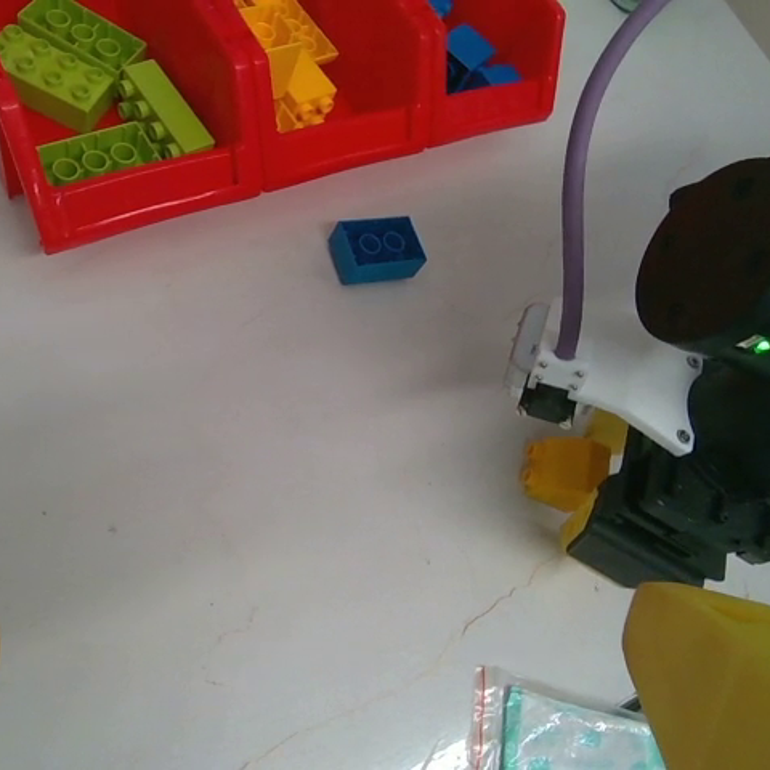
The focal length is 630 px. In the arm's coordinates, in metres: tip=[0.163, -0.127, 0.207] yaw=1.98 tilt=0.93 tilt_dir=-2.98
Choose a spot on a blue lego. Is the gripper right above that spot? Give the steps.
Blue lego: pixel (376, 247)
Where the gripper would land: (163, 658)
Gap right in the picture ~ 0.098 m
Gap up in the picture ~ 0.214 m
Picture right, in the arm's axes = (cos(yaw), sin(yaw)) = (cos(1.98), sin(1.98)) = (-0.398, 0.917)
Picture up, in the arm's axes = (-sin(yaw), cos(yaw)) = (-0.917, -0.398)
Move = gap right * picture right + gap up * picture up = 0.098 * (-0.398, 0.917) + 0.214 * (-0.917, -0.398) = (-0.235, 0.005) m
Target = tip + move = (0.163, -0.127) + (-0.235, 0.005) = (-0.072, -0.122) m
Distance to move = sqrt((-0.235)**2 + 0.005**2) = 0.235 m
Lined up (within 0.02 m)? 0.235 >= 0.02, so no
